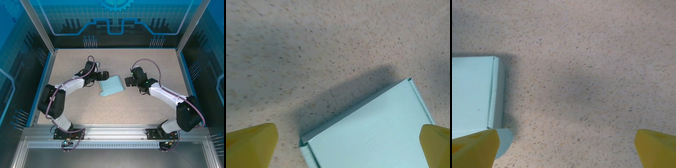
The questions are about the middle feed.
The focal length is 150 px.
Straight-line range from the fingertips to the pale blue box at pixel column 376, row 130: 7.8 cm.
